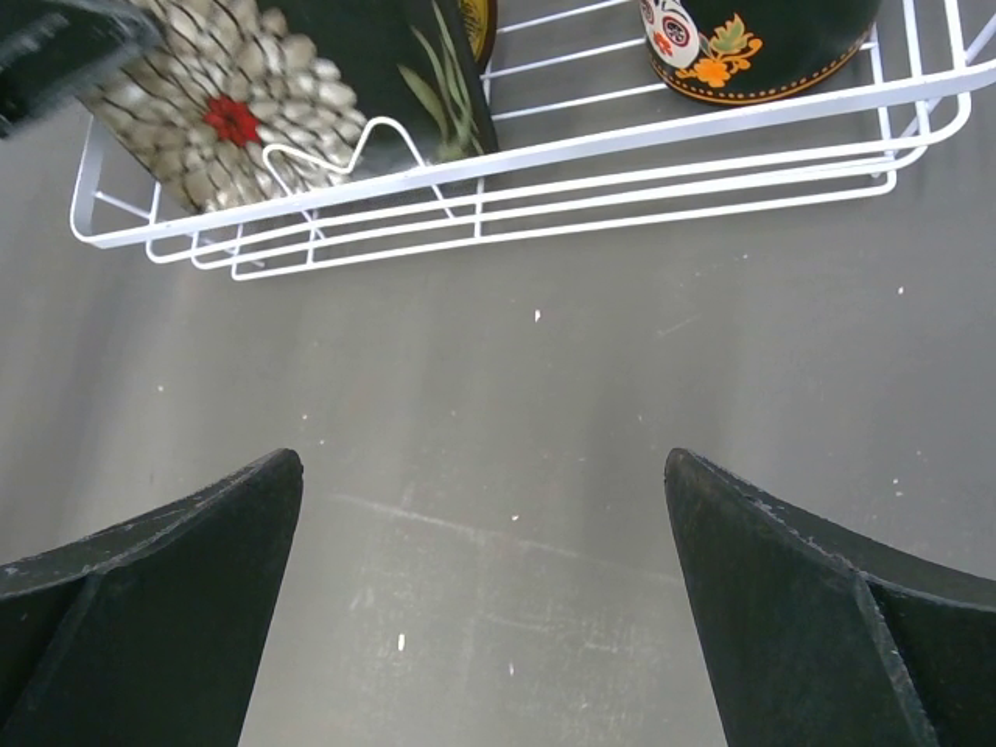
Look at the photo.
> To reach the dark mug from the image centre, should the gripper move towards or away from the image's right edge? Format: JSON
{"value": "towards"}
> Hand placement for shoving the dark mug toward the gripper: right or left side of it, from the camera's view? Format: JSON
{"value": "right"}
